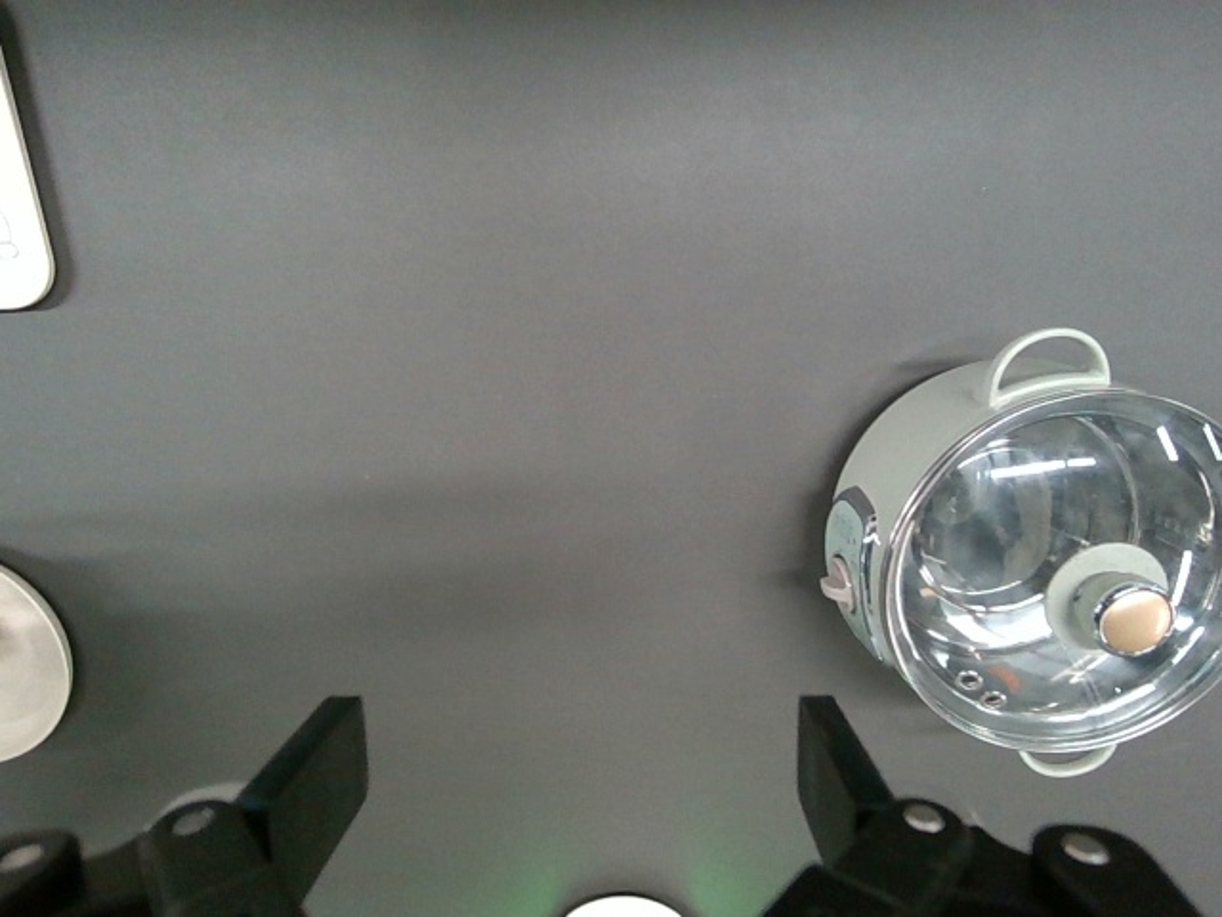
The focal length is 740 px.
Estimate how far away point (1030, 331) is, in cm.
54.5
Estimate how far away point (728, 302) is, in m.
0.541
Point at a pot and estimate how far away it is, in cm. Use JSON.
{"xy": [1024, 539], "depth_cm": 52.9}
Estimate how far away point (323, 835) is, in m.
0.132
